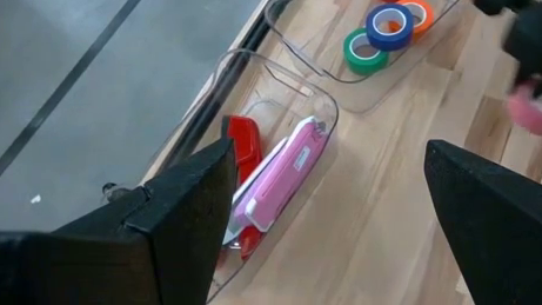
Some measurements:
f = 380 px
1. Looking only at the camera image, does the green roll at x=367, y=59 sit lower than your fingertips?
nope
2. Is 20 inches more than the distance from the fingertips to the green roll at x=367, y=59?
yep
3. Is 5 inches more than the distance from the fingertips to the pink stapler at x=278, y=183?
nope
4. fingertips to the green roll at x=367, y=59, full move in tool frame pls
right by 3.2 inches, down by 2.8 inches, forward by 15.6 inches
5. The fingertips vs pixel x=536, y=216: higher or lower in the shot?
higher
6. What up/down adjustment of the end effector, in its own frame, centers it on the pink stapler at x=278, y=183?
down by 6.2 inches
